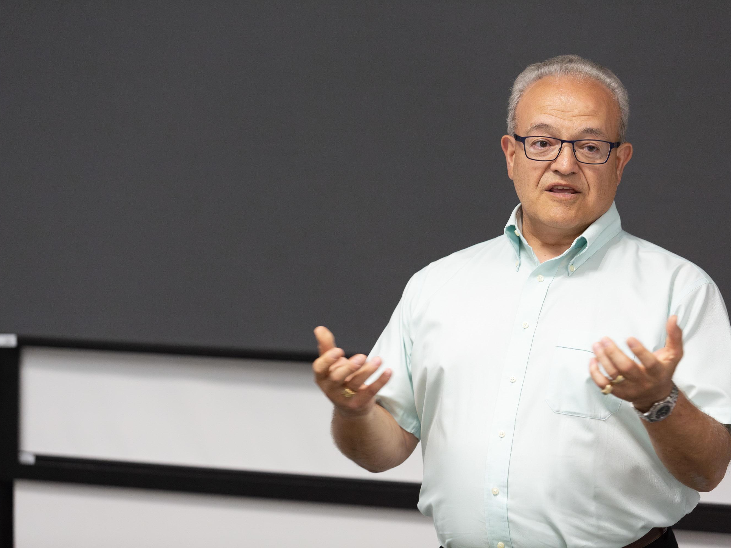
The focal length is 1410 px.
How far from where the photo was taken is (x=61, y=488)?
5.08 metres

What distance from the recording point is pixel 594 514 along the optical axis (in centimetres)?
241

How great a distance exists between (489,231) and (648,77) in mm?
683

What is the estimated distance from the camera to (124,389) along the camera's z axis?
4.93 meters

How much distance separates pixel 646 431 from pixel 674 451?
0.54ft

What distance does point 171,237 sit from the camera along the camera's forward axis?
4.80m

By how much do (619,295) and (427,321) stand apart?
0.46 meters

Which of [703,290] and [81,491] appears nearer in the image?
[703,290]

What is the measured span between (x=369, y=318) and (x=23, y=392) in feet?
4.48

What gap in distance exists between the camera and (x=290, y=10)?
465cm

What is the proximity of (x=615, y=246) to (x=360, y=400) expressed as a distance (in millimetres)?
648

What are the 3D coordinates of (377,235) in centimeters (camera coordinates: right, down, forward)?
(4, -13, 458)

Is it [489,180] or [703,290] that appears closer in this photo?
[703,290]

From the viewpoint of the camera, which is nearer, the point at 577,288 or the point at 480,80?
the point at 577,288

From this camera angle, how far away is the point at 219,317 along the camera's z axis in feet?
15.5

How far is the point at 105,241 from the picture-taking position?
4879 millimetres

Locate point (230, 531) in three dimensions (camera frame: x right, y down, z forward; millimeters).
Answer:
(-467, 887, 4852)

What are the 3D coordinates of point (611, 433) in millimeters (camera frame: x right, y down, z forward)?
(425, 277, 2430)

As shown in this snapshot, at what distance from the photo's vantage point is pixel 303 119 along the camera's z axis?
4.65m

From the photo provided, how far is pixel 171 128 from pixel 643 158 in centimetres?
160

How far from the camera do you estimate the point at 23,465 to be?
5045 mm
